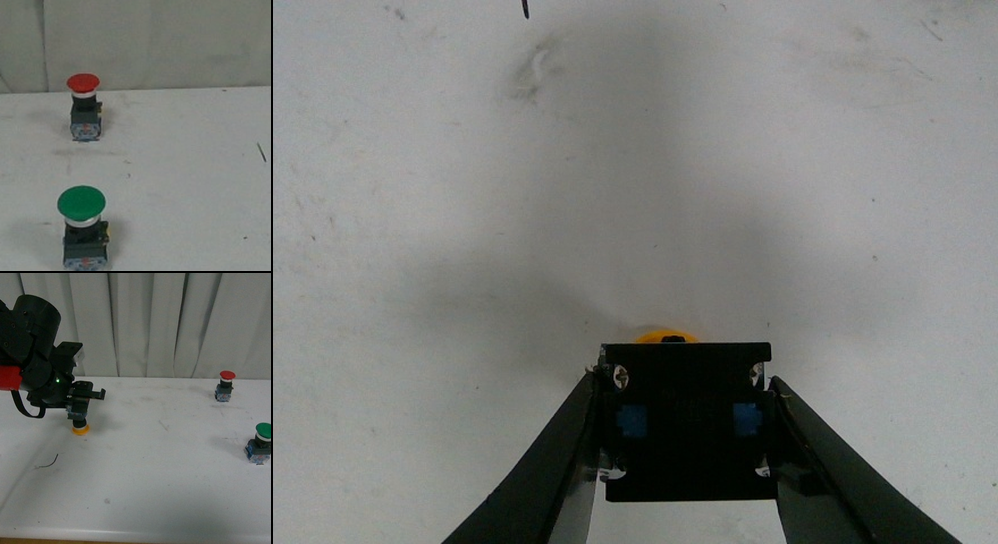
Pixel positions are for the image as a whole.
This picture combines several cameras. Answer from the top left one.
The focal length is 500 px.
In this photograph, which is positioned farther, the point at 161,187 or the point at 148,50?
the point at 148,50

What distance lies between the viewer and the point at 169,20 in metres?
0.638

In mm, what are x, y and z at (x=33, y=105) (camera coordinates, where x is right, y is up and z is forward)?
(-140, 41, 673)

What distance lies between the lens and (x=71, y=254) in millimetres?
405

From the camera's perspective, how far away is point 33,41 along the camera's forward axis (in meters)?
0.647

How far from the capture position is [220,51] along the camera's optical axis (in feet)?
2.201

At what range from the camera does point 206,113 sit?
65.6 centimetres

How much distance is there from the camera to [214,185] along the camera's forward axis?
0.532 meters

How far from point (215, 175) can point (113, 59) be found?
227 mm

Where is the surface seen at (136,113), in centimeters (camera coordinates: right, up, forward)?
(0.1, 3.0, 65.6)

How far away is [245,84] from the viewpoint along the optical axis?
2.334 feet

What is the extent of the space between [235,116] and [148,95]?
4.91 inches

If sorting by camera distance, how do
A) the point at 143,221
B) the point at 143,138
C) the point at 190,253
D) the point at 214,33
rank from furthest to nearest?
the point at 214,33 > the point at 143,138 > the point at 143,221 > the point at 190,253

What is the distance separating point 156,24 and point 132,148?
169mm

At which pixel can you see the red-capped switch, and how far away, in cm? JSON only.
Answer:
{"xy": [81, 105], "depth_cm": 57.6}

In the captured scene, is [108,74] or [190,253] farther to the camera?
[108,74]

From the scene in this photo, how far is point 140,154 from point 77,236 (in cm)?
19.6

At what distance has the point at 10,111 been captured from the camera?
2.165ft
